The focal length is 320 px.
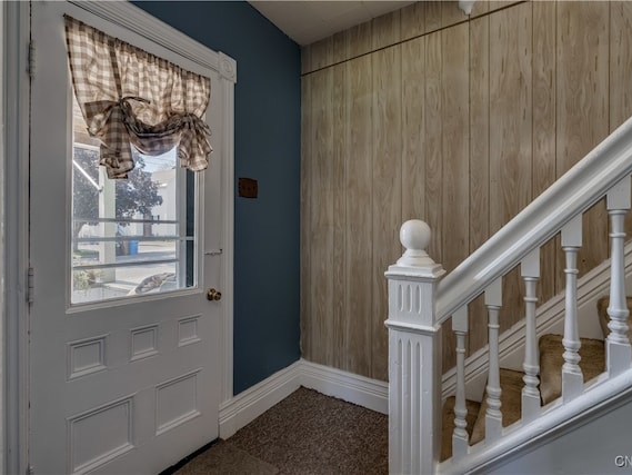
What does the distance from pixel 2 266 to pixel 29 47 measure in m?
0.76

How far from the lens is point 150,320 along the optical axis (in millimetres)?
1444

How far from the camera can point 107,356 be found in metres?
1.30

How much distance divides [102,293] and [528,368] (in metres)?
1.59

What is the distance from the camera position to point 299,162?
2.40m

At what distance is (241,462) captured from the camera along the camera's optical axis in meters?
1.58

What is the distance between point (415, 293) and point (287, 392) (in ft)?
5.13

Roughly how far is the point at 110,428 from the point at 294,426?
0.99 meters

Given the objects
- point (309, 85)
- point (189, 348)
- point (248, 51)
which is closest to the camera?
point (189, 348)

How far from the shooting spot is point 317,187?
7.70 feet

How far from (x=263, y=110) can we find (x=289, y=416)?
196 cm

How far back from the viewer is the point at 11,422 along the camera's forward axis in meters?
1.04

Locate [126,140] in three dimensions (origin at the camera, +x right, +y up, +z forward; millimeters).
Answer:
(-797, 404, 1299)

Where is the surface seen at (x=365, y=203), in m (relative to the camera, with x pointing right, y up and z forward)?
(0.33, 0.23, 2.16)

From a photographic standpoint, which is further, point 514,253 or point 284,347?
point 284,347

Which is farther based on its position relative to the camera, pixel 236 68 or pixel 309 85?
pixel 309 85

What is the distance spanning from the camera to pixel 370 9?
6.62 ft

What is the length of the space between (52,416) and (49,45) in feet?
4.48

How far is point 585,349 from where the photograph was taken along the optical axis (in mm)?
1445

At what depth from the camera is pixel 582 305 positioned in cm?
162

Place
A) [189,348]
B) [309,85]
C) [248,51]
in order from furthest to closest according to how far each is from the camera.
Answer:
[309,85]
[248,51]
[189,348]

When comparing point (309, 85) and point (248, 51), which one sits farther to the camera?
point (309, 85)

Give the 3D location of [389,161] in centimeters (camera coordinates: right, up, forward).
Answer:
(47, 49, 207)
